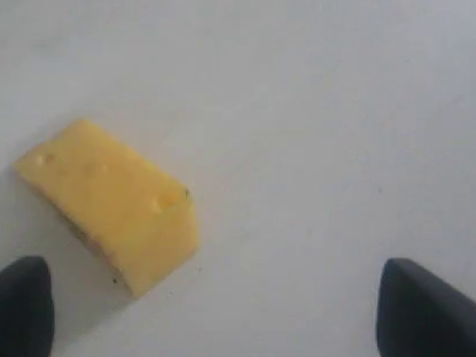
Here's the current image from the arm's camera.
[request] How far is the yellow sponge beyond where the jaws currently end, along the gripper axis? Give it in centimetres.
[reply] 6.8
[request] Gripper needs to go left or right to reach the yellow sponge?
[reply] left
